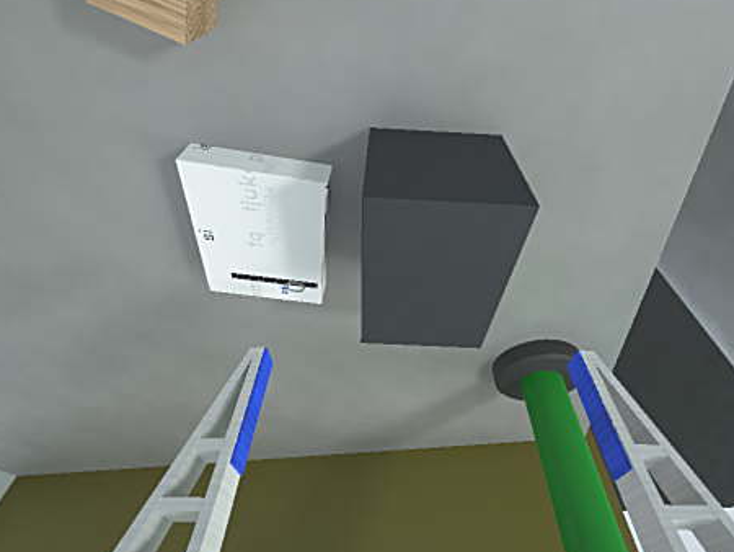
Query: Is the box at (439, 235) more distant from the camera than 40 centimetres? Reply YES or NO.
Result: NO.
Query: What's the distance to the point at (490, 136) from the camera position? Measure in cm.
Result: 20.5 centimetres.
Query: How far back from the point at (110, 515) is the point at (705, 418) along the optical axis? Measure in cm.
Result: 136.8 centimetres.
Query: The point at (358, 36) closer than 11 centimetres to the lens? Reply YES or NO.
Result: NO.
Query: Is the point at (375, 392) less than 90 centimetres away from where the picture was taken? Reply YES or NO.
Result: YES.
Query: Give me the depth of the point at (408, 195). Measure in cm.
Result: 15.6 centimetres.
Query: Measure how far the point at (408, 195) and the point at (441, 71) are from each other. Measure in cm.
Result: 8.1 centimetres.
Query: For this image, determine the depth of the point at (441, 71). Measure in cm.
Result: 18.8 centimetres.
